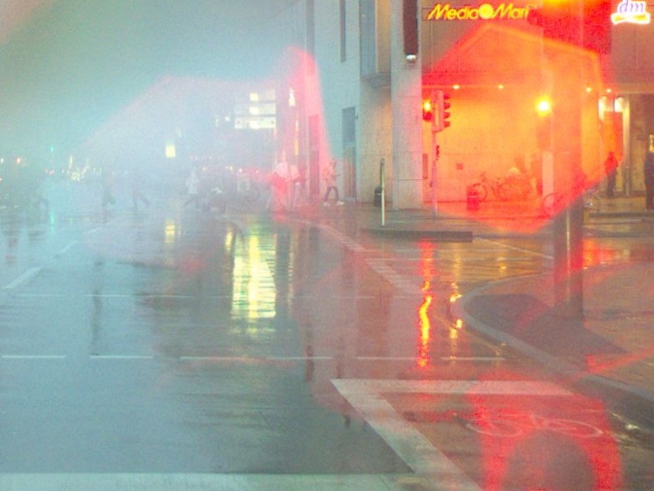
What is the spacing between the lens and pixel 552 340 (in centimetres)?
1243

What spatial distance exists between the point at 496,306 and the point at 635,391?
5.24 meters

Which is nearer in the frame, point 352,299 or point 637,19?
point 637,19

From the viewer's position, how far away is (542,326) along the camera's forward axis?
1375cm

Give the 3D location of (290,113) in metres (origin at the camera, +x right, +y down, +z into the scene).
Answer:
(-1.55, -5.34, 59.89)

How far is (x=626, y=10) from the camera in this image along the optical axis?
4972cm

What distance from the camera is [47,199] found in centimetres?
4654

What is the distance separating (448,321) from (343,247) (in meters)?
46.1

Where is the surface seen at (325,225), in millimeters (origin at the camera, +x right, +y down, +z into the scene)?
(-66, -819, 60131)

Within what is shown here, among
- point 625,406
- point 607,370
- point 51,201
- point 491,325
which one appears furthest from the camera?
point 51,201

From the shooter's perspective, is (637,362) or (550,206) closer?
(637,362)

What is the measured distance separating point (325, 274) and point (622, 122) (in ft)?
45.7

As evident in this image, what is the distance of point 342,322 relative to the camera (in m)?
60.2

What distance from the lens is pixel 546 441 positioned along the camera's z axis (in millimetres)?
8038

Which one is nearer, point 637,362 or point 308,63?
point 637,362

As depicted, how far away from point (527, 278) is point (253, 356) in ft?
152

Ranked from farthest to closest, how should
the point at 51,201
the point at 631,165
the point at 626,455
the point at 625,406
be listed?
1. the point at 631,165
2. the point at 51,201
3. the point at 625,406
4. the point at 626,455

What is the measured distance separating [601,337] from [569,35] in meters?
37.8

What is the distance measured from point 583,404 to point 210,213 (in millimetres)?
50902

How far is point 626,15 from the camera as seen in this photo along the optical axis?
1957 inches

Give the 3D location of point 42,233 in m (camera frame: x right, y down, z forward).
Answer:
(-9.47, -0.36, 46.14)

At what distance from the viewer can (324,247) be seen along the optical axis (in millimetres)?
60149

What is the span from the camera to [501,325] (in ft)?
45.9
